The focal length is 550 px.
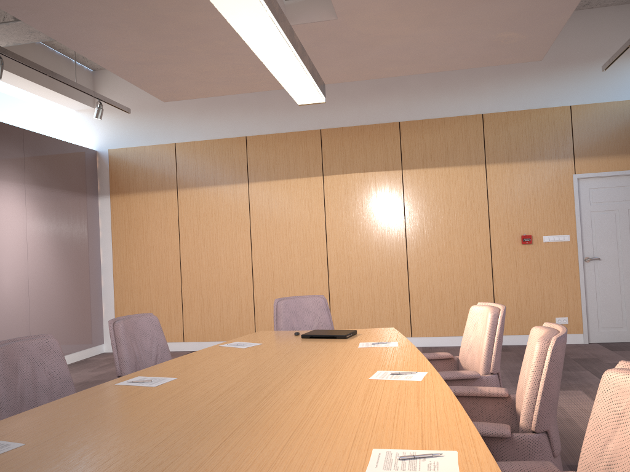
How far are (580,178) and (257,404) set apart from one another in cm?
621

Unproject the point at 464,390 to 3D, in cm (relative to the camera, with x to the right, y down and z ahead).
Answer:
(72, 74, 262)

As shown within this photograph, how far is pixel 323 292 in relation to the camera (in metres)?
7.54

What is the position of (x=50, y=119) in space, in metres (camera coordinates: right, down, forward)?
(-3.76, -1.65, 7.74)

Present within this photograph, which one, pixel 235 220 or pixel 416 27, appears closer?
pixel 416 27

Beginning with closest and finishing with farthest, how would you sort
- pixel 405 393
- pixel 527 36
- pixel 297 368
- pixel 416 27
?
pixel 405 393 → pixel 297 368 → pixel 416 27 → pixel 527 36

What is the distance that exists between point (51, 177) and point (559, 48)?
683cm

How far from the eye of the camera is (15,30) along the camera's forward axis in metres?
5.58

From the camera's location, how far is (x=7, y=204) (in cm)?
640

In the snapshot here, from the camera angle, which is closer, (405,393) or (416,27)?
(405,393)

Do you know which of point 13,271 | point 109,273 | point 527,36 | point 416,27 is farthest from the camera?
point 109,273

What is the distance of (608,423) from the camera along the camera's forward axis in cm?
154

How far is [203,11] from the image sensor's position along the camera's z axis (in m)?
3.93

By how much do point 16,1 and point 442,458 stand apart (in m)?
3.85

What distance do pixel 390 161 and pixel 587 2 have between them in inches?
122

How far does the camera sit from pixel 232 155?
7.83 meters

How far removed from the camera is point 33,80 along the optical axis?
6.96m

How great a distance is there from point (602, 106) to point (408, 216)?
2786 millimetres

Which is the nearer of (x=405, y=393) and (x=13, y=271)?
(x=405, y=393)

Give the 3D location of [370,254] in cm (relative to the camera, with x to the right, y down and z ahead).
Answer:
(76, 26, 743)

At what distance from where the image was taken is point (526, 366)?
2427mm

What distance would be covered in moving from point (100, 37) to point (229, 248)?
396 centimetres

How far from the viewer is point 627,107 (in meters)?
6.85
